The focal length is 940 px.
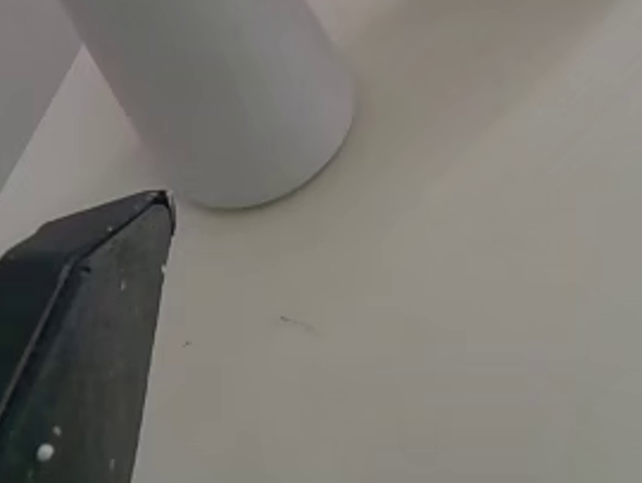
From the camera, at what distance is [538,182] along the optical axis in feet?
1.024

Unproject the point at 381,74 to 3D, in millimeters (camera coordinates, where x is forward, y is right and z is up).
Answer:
(363, 24, 65)

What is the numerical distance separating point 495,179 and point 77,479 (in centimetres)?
25.9

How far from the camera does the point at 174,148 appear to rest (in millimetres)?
326

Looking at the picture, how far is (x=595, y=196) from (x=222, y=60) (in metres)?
0.129

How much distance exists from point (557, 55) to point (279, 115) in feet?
0.349

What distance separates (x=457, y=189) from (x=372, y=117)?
0.167 ft

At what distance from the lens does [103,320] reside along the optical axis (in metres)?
0.082

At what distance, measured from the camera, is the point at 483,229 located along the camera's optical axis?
0.310 metres

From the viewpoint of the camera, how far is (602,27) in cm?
33.8

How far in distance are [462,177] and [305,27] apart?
7.6cm

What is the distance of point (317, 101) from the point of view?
1.082 ft

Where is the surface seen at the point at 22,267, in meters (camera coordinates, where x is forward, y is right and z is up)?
(0.078, -0.024, -0.002)

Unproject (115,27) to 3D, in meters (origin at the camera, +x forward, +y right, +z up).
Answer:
(0.282, -0.062, 0.065)

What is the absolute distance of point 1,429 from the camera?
0.210 ft

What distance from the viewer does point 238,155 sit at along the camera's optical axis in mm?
325

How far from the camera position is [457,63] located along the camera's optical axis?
0.354 metres
